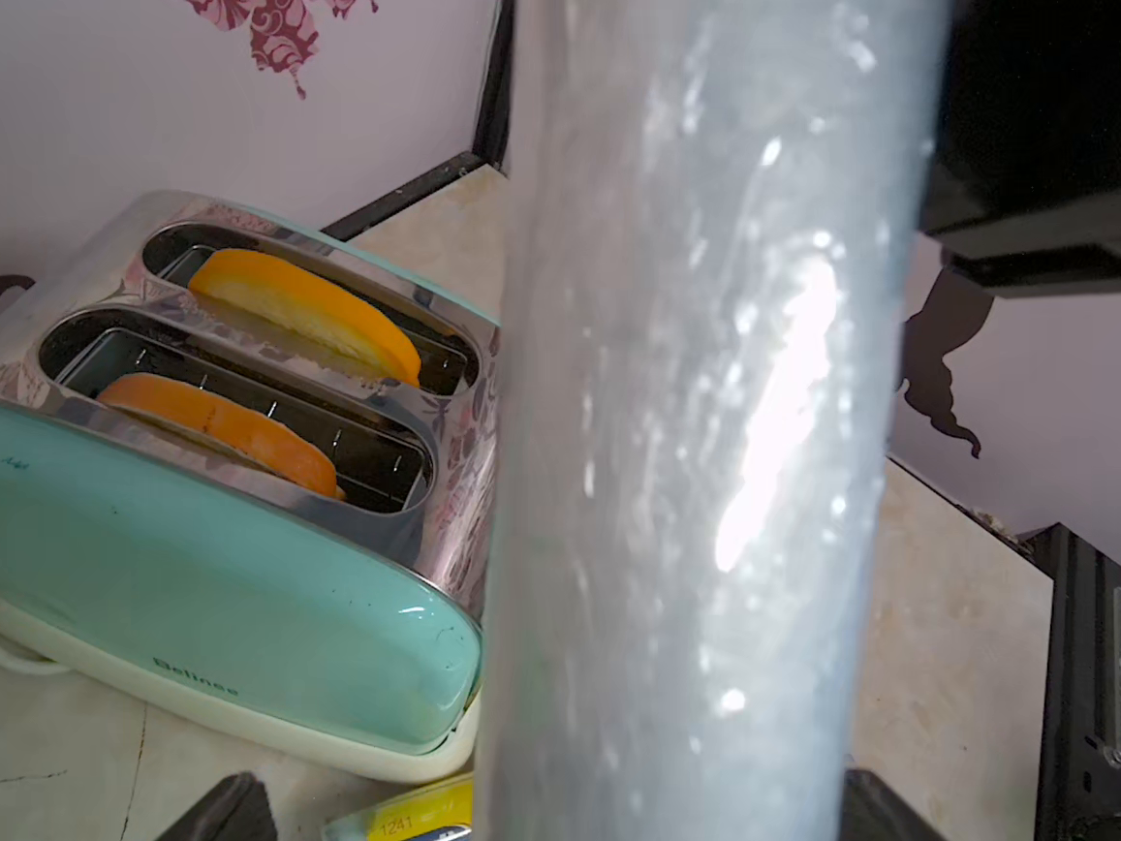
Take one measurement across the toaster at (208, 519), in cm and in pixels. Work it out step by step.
Real span ≈ 24.0 cm
Edge pixels: (148, 701), (305, 228)
Apparent span = sqrt((305 - 148)^2 + (701 - 228)^2) = 498 px
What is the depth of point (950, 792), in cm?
47.0
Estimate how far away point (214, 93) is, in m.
0.456
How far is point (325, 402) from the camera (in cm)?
26.3
